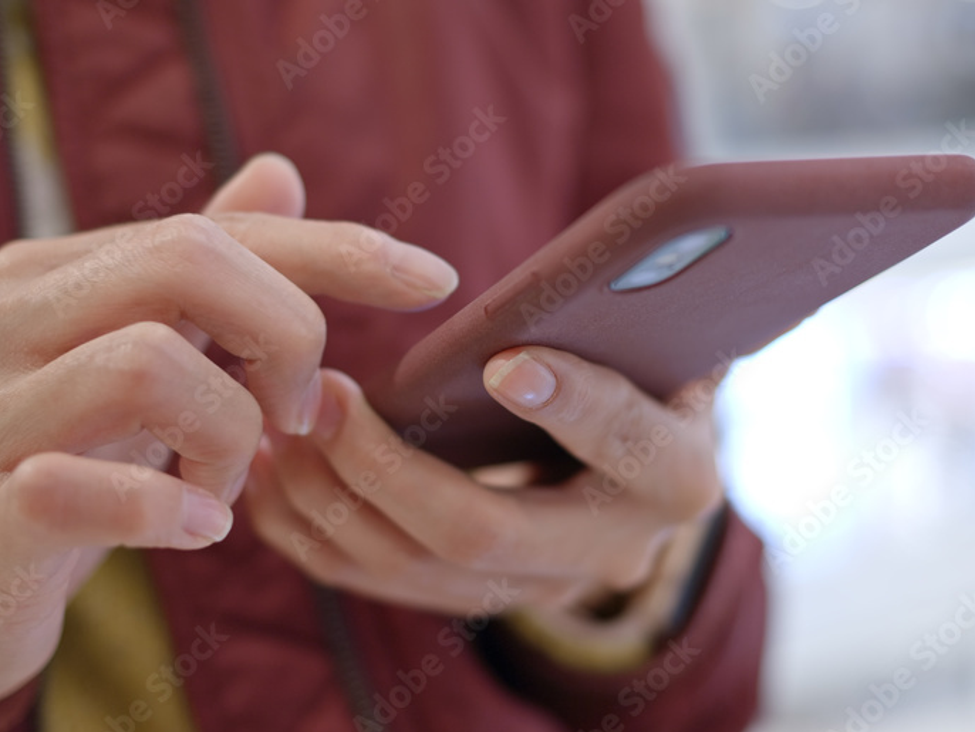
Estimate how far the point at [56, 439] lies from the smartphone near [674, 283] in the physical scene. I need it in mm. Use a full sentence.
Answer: The 3D distance between the smartphone near [674, 283] and the point at [56, 439] comes to 122 mm.
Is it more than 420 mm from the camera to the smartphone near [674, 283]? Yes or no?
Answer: no
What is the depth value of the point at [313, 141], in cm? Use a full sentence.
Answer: The point at [313, 141] has a depth from the camera of 34.6 cm.
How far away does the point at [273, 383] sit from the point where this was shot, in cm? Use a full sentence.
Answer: The point at [273, 383] appears at a camera distance of 25.1 cm.
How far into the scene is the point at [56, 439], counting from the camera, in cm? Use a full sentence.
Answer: The camera sees the point at [56, 439] at a depth of 22.6 cm.
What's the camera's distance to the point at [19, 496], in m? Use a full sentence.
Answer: Seen from the camera, the point at [19, 496] lies at a depth of 0.219 m.
